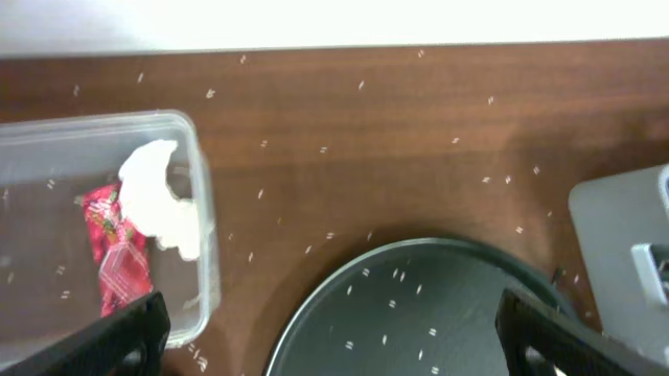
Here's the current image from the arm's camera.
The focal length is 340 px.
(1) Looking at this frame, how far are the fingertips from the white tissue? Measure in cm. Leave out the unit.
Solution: 29.6
